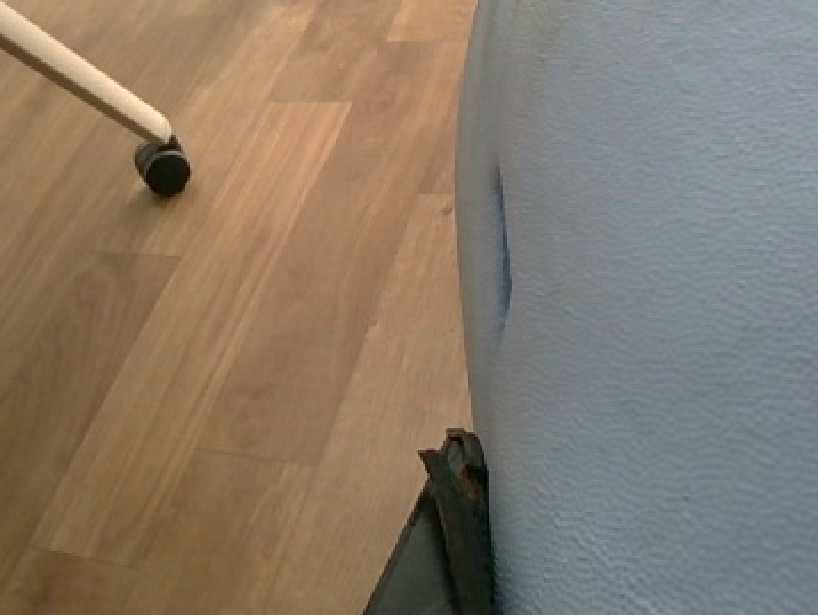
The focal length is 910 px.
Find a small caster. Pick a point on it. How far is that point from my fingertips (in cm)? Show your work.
Where the fingertips would meet: pixel (494, 458), depth ≈ 10.2 cm
Small caster: pixel (165, 168), depth ≈ 94.1 cm
Ahead = object depth - fingertip depth = 94.1 - 10.2 = 83.9 cm
Right of the fingertips ≈ -26.6 cm
Down from the fingertips ≈ -12.3 cm
Straight-line distance = √(ahead² + right² + down²) = √(83.9² + (-26.6)² + (-12.3)²) = 88.9 cm
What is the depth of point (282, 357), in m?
0.77
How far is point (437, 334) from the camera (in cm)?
74.3
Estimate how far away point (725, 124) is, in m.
0.07
